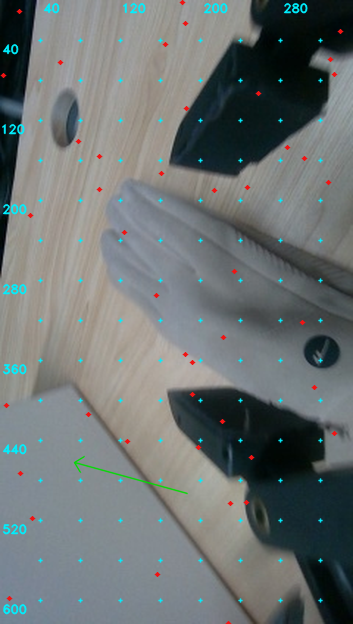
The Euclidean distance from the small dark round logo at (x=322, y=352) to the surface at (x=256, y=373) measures 3.7 centimeters.
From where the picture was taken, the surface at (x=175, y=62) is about 21.3 centimeters away.
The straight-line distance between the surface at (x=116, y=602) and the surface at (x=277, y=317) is 21.5 centimeters.
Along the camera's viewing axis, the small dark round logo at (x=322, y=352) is 15.6 centimeters out.
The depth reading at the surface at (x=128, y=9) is 23.3 centimeters.
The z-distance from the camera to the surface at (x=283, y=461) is 7.0 centimeters.
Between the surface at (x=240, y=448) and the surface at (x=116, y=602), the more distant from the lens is the surface at (x=116, y=602).
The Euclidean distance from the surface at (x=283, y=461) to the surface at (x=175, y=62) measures 24.7 centimeters.
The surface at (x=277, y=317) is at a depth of 17.3 centimeters.
